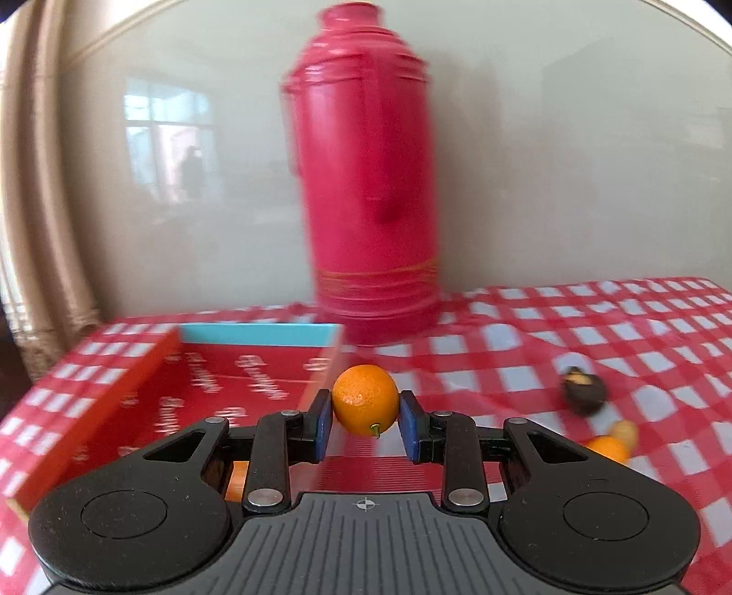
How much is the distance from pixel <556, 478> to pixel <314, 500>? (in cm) ~5.3 cm
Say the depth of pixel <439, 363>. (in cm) ~30.9 cm
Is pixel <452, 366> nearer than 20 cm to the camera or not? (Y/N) N
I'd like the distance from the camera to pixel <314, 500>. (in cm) ~6.0 cm
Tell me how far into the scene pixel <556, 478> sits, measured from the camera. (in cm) ~6.1 cm
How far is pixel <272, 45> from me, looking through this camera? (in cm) ~34.8 cm
